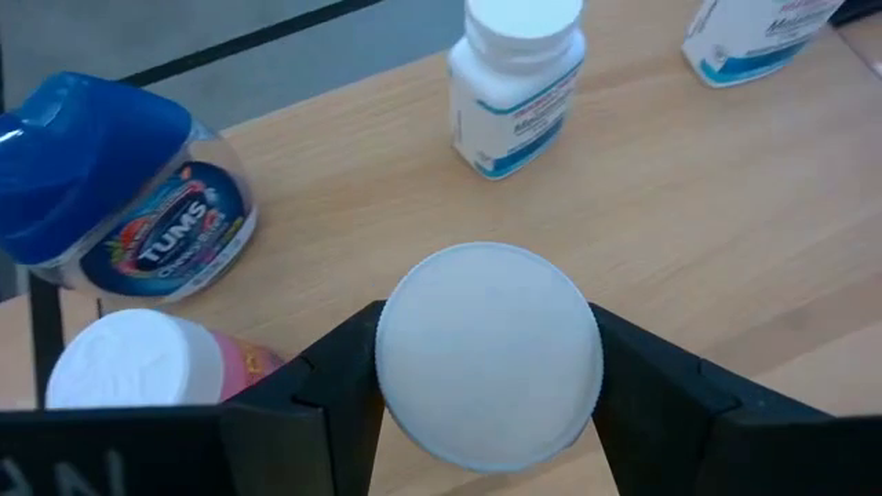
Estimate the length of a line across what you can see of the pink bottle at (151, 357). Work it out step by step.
Physical size ≈ 7.1 cm
Edge pixels: (58, 360), (276, 354)
Apparent size = √((276 - 58)² + (360 - 354)²) = 218 px
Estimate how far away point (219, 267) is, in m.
0.19
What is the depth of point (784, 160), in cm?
21.7
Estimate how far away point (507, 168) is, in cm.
20.7
